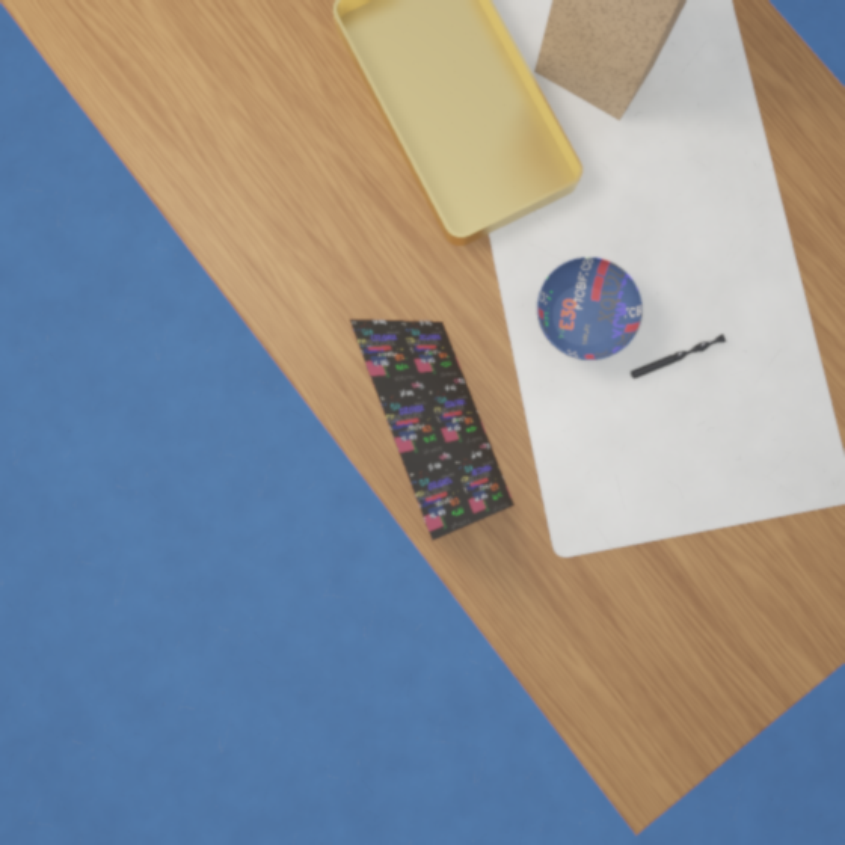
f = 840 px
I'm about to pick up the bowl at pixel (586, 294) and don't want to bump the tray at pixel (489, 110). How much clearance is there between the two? 55mm
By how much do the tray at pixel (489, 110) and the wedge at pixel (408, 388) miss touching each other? 63mm
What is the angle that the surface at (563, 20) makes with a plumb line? 0°
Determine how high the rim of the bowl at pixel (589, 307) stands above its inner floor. 24mm
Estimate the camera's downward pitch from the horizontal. 83°
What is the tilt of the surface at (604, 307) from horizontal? 2°
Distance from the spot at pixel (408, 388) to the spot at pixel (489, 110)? 263mm
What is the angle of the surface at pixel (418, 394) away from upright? 33°
